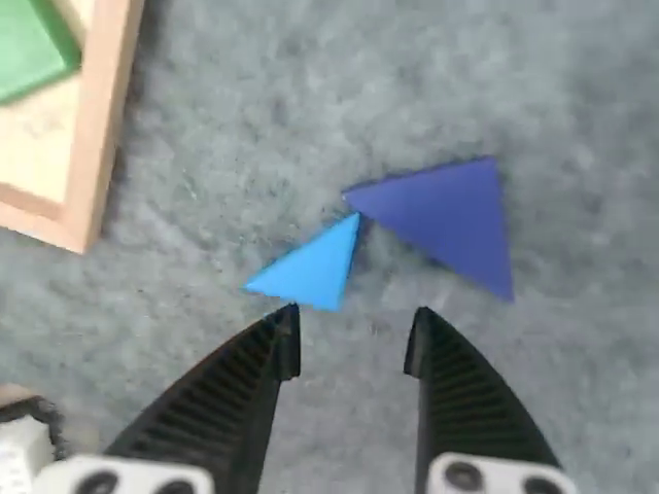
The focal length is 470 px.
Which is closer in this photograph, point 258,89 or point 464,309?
point 258,89

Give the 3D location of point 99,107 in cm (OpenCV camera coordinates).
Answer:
(-6.4, -3.8, 13.4)

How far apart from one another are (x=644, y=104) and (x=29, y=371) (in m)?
0.242

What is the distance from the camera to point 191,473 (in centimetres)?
7.4

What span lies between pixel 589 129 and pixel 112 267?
164 millimetres

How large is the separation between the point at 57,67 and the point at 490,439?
0.464 feet

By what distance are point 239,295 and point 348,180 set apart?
6.0cm

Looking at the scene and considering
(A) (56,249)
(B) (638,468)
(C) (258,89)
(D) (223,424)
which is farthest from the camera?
(B) (638,468)

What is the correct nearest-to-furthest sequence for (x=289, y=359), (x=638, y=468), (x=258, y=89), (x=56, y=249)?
(x=289, y=359) < (x=258, y=89) < (x=56, y=249) < (x=638, y=468)

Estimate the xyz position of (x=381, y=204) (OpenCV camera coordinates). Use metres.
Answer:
(0.018, -0.012, 0.147)

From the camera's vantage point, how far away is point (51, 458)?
0.700 feet

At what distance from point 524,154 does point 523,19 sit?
38 millimetres

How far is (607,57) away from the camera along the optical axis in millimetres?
131

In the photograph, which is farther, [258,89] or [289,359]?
[258,89]

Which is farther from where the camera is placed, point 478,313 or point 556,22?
point 478,313

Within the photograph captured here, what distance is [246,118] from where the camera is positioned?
0.470ft

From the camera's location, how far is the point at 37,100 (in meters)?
0.140

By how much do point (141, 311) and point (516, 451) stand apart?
141 mm

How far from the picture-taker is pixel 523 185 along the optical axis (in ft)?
0.488

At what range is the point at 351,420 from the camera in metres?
0.199

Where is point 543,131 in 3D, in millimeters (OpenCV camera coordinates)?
(66, -33, 141)

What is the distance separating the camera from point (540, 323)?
0.172 m

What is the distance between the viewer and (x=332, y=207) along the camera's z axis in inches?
6.11
